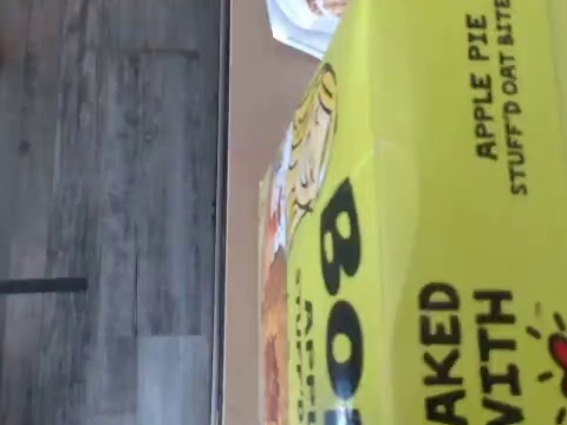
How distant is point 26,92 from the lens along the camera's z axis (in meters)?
1.033

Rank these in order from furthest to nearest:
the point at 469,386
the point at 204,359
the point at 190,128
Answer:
the point at 190,128
the point at 204,359
the point at 469,386

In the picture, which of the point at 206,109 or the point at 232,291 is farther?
the point at 206,109

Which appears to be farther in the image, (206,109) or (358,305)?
(206,109)

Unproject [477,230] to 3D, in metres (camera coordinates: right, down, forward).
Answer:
(0.033, 0.003, 0.122)

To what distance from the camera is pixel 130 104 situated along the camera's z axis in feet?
3.426

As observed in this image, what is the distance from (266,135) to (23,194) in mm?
792

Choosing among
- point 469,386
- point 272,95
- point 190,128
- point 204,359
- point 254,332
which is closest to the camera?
point 469,386

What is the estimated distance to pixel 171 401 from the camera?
943 mm

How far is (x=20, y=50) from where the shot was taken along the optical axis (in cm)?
104.9

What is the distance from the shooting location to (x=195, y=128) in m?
1.046

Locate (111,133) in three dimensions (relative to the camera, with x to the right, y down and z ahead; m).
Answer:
(-0.247, -0.113, 1.030)

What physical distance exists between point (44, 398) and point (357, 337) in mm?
891

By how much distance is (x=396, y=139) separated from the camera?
0.414 ft

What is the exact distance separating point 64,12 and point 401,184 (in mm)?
1050

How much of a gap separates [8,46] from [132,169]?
25.8 centimetres

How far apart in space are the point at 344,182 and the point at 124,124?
93.7 cm

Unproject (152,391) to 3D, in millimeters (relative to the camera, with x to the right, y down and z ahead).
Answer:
(-172, 236, 944)

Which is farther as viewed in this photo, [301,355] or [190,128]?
[190,128]

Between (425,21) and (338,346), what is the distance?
0.063 m

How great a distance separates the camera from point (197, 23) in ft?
3.574

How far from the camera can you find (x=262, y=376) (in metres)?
0.241

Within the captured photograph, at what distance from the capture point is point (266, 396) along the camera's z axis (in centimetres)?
22.4
